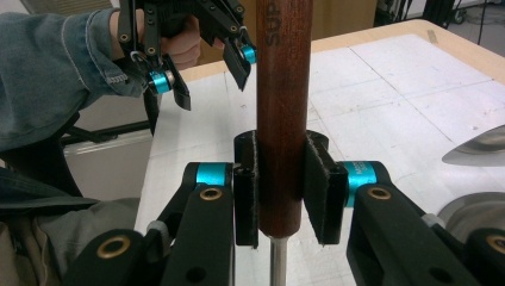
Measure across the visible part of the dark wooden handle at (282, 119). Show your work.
True size ≈ 1.7 cm
Edges: (257, 119), (305, 119)
Apparent size = 305 - 257 = 48 px
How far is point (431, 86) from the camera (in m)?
0.379
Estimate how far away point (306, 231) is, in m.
0.248
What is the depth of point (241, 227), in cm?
7.9
